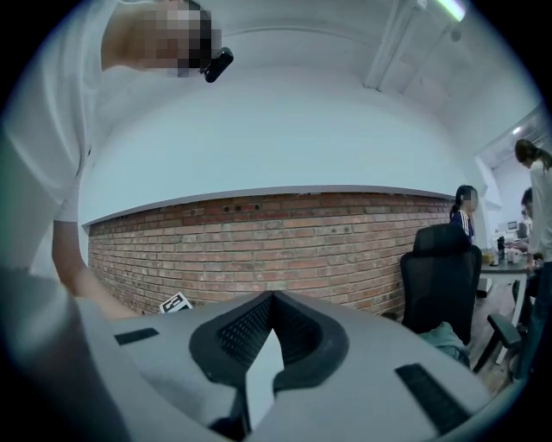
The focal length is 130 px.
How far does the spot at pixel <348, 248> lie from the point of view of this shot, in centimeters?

about 69.0cm

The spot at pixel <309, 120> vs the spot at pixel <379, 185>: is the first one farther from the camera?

yes

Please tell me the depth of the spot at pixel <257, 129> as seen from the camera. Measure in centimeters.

about 71.9cm

